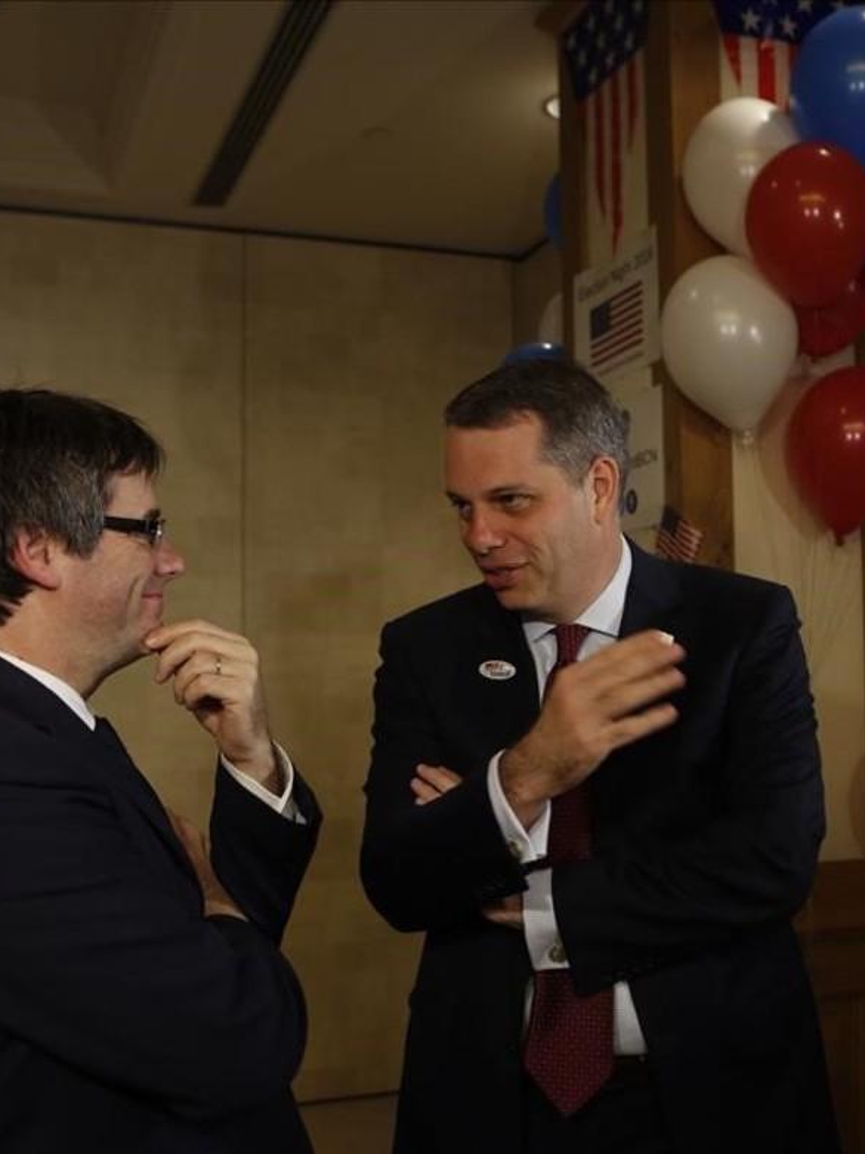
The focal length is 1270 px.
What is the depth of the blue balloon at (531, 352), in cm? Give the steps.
Endpoints: (503, 358), (566, 352)
Actual span ≈ 16.9 cm
Span in pixels = √((566 - 503)² + (358 - 352)²) = 63 px
Distance = focal length × actual span / span in pixels = 1270 × 16.9 / 63 = 340.7 cm
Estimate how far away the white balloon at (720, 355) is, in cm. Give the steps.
Endpoints: (730, 254), (731, 431)
Actual span ≈ 36.4 cm
Span in pixels = √((731 - 730)² + (431 - 254)²) = 177 px
Distance = focal length × actual span / span in pixels = 1270 × 36.4 / 177 = 261.2 cm
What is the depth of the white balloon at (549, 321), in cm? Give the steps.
Endpoints: (559, 291), (559, 345)
Actual span ≈ 15.8 cm
Span in pixels = 345 - 291 = 54 px
Distance = focal length × actual span / span in pixels = 1270 × 15.8 / 54 = 371.6 cm
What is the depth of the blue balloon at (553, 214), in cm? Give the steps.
Endpoints: (552, 176), (553, 244)
Actual span ≈ 20.4 cm
Span in pixels = √((553 - 552)² + (244 - 176)²) = 68 px
Distance = focal length × actual span / span in pixels = 1270 × 20.4 / 68 = 381.0 cm
